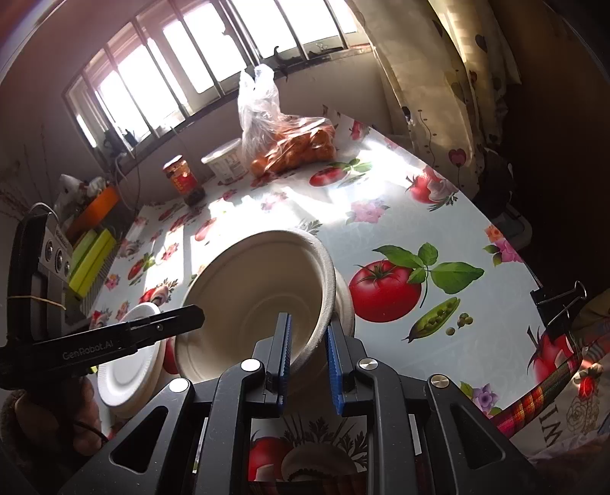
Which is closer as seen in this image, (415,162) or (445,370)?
(445,370)

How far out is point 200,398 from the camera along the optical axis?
6.3cm

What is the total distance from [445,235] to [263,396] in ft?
0.76

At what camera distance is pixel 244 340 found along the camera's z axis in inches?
7.16

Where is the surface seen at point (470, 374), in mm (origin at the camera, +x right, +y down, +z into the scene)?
(120, 84, 122)

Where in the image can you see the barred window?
(198, 57)

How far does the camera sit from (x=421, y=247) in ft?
0.71

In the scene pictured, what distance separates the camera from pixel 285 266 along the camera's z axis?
0.18 m

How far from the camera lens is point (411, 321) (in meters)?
0.17

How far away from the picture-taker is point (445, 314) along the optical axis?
163 mm

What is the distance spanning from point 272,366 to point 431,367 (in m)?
0.13

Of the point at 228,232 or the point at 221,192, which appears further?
the point at 221,192

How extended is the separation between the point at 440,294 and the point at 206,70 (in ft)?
2.68

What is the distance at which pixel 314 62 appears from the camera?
0.53m

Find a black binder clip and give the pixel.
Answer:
(561, 301)

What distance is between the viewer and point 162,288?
355mm

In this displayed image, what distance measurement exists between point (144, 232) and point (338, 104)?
2.430ft

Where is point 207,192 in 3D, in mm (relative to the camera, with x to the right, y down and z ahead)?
(-271, -184, 601)

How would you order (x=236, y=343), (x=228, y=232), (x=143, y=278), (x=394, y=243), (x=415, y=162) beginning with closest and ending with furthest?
(x=236, y=343) → (x=394, y=243) → (x=415, y=162) → (x=228, y=232) → (x=143, y=278)
